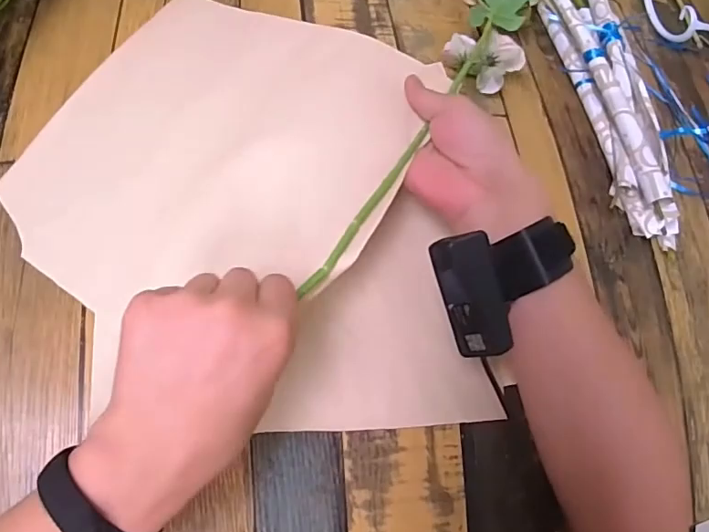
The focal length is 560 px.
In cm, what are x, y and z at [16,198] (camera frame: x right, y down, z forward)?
(-24.5, -5.2, 35.6)

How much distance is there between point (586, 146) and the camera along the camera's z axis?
46.9 cm

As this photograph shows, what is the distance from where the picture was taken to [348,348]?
368 millimetres

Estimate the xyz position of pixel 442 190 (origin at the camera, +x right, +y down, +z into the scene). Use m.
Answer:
(0.055, -0.046, 0.341)

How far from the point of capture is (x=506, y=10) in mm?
434

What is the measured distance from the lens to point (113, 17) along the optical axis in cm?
43.2

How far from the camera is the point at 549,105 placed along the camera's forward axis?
48.0cm

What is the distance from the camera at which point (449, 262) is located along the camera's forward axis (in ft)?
0.993

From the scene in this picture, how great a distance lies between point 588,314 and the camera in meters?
0.312

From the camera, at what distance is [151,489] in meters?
0.225

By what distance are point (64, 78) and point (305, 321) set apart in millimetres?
283

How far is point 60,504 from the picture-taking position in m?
0.210

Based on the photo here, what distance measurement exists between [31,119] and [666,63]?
65.5cm

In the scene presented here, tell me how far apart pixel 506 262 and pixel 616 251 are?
18.3 cm

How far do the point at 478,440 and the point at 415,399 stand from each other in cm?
5.4

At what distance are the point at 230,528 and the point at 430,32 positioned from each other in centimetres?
44.0

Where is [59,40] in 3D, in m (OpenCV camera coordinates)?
(-0.252, -0.203, 0.416)
